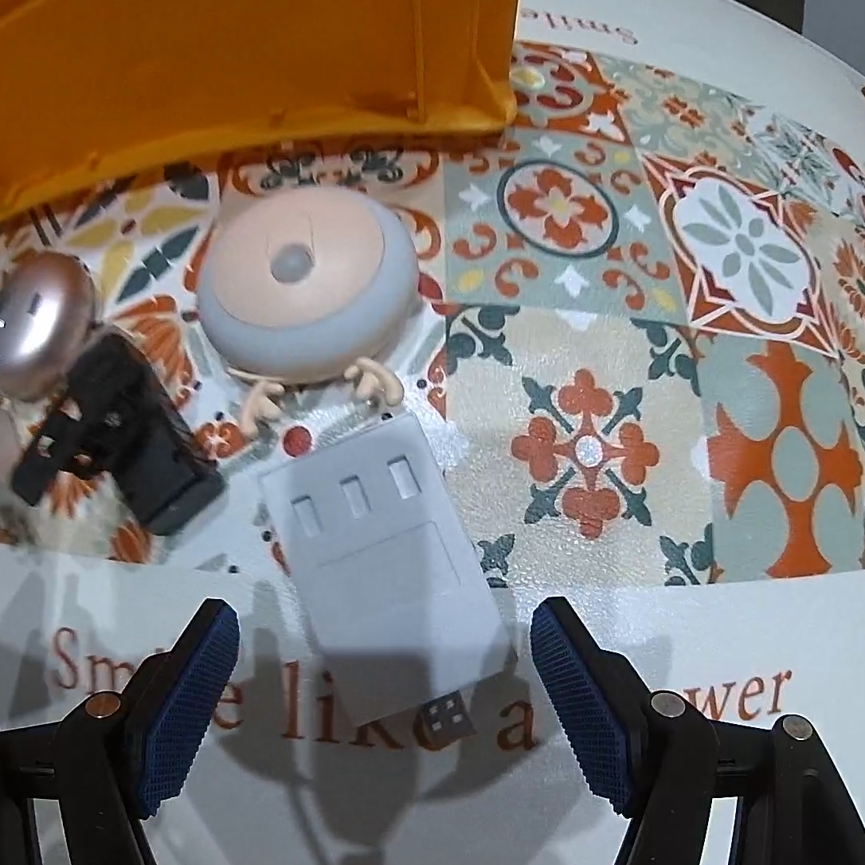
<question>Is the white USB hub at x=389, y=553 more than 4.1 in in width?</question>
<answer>No.</answer>
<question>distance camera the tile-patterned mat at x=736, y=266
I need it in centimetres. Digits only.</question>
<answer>15</answer>
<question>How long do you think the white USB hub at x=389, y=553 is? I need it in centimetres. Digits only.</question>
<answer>7</answer>
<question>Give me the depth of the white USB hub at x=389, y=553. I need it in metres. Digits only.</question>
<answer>0.13</answer>
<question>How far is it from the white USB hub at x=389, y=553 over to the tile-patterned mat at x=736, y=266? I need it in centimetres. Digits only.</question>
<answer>19</answer>
